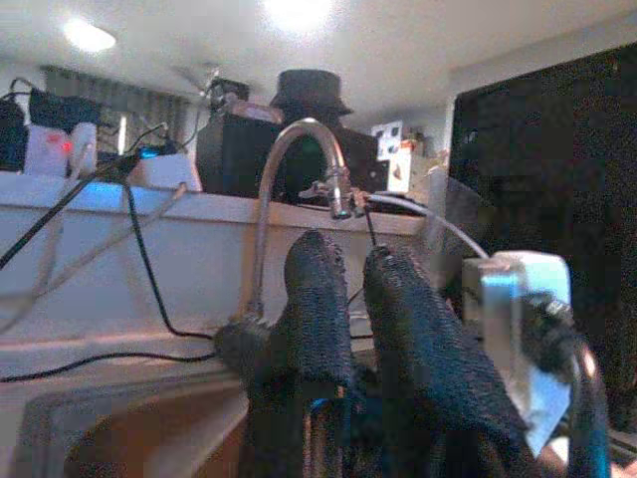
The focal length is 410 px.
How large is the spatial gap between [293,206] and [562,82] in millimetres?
423

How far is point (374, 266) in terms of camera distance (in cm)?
9.0

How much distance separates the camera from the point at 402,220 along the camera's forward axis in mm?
805

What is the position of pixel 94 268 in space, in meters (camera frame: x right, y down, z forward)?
(-0.279, 0.033, 0.491)

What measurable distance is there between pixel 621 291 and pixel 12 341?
28.80 inches

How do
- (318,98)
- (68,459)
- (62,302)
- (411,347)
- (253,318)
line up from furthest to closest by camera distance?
(318,98)
(253,318)
(62,302)
(68,459)
(411,347)

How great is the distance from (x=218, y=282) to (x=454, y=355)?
1.826 ft

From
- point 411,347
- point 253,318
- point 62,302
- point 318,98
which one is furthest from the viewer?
point 318,98

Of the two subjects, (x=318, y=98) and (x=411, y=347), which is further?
(x=318, y=98)

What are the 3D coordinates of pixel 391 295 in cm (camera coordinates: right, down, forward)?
(1.3, 1.0, 7.8)

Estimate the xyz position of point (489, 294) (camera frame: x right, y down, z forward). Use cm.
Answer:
(5.8, 1.8, 14.0)

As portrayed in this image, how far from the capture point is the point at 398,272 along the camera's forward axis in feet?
0.279

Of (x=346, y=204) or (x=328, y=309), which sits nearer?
(x=328, y=309)

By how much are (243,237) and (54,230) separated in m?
0.239

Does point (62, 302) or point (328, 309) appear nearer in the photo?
point (328, 309)

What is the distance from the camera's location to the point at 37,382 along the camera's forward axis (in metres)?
0.456

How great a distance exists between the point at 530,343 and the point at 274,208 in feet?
1.694

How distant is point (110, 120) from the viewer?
0.554 metres

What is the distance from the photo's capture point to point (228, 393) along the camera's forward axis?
0.520 metres

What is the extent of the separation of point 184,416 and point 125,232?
235mm

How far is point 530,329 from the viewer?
128 mm

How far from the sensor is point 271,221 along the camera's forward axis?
2.040 ft

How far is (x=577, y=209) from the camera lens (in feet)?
1.765
